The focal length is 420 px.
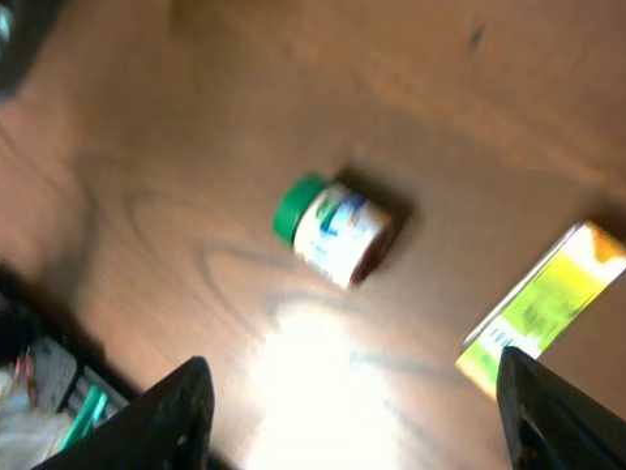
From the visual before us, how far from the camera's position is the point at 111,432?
6.6 centimetres

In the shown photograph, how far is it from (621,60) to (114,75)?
1.692 ft

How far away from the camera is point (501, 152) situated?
345mm

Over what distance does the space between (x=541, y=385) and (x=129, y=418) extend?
6.9 cm

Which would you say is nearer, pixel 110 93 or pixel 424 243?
pixel 424 243

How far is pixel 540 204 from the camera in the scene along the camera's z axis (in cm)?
33.1

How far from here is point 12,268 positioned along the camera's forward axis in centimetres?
54.3

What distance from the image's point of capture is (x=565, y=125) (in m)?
0.329

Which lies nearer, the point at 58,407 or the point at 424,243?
the point at 424,243

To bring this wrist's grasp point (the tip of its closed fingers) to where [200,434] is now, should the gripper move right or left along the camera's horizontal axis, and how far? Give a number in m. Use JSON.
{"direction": "left", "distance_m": 0.031}

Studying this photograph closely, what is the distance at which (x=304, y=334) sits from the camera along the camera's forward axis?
399 mm

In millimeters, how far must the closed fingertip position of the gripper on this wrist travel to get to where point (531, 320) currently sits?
234

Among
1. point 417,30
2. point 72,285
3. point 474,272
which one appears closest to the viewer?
point 474,272

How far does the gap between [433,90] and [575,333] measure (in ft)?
0.771

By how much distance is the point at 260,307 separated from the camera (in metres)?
0.417

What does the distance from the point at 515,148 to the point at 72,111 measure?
49.9 cm

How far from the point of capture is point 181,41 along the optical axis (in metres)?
0.476

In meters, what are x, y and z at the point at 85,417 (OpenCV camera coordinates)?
(-0.220, 0.177, 0.428)

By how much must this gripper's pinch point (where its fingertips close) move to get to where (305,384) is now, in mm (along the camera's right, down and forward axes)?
(-13, 104, 300)

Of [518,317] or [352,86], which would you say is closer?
[518,317]

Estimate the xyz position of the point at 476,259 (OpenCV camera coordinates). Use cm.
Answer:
(13.8, 2.0, 34.7)

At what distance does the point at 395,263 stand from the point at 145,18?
1.314 ft

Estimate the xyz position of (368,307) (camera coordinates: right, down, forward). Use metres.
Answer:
(0.051, 0.065, 0.378)

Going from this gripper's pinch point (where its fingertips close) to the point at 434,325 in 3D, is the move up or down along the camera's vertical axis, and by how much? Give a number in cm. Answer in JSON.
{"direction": "down", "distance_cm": 4.3}

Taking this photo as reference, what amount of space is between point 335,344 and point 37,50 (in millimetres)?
524

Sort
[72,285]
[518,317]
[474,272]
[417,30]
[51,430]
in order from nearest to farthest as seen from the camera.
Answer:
[518,317] → [474,272] → [417,30] → [51,430] → [72,285]

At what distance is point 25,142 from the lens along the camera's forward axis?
55.1cm
